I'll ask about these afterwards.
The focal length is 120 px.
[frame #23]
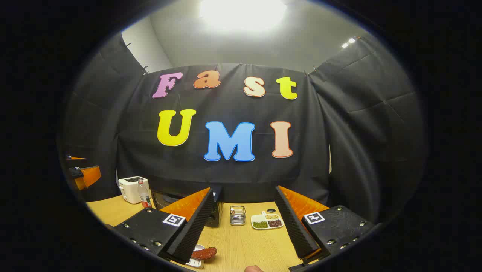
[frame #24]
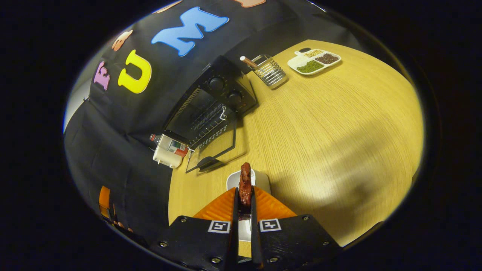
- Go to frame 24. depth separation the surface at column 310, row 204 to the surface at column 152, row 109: 21 inches.
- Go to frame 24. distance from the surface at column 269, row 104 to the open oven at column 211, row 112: 10 inches.
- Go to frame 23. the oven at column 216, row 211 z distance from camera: 17 inches.
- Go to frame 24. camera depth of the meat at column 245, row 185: 5 inches.
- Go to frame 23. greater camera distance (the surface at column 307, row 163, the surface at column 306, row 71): The surface at column 306, row 71.
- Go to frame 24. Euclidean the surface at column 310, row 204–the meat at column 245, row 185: 5 inches.
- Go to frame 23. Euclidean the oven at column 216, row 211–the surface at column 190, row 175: 16 inches.
